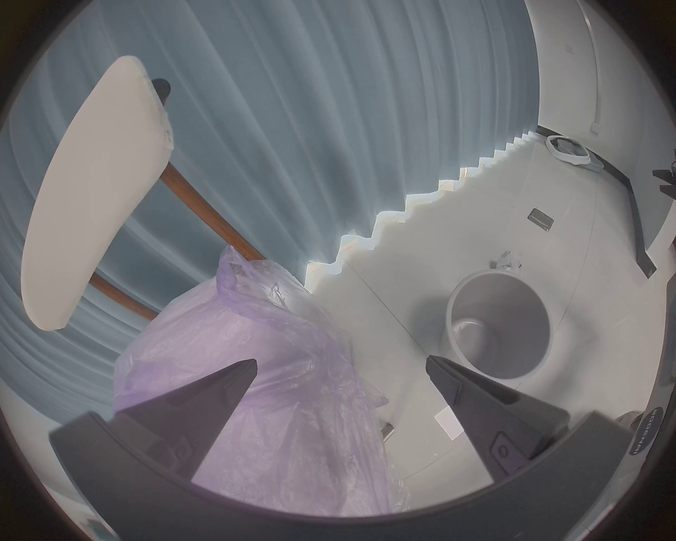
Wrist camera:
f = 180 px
- How far does point (383, 408) lie from the point of view of this shot (mm)? Roughly is fine.
- 433 millimetres
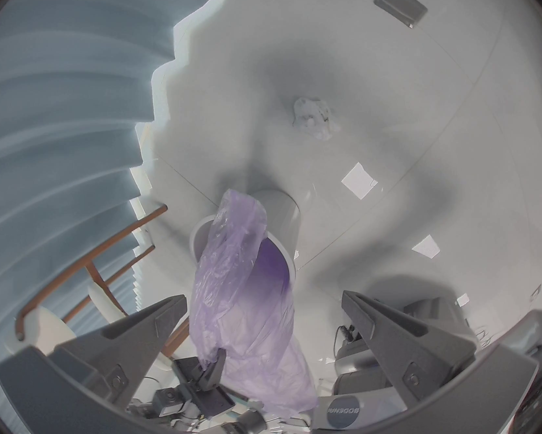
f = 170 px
- How far does point (299, 145) lie from the point of view of this shot (mm)? Roughly is fine.
- 417 millimetres
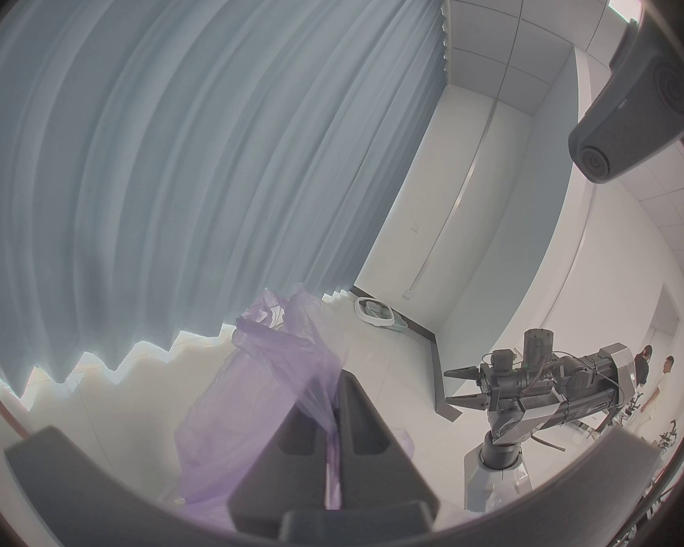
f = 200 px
- How far does point (149, 284) lie from the point of view of this shot (mm)? Roughly is fine.
- 493 millimetres
